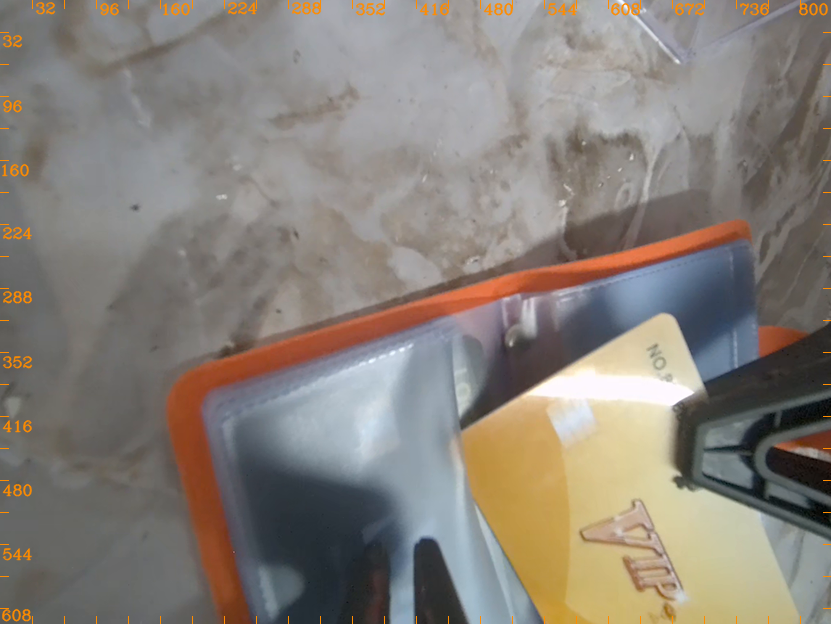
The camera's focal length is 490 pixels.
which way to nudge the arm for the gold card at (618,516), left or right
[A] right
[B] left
[A]
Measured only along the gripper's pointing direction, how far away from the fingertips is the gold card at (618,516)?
1.4 cm
